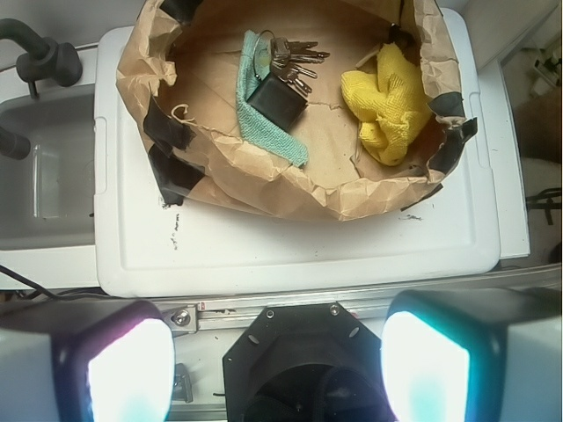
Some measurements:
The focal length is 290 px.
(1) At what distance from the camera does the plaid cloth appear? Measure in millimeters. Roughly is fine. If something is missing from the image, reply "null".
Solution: null
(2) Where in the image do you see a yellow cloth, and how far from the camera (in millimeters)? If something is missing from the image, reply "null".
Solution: x=386, y=102, 249 mm
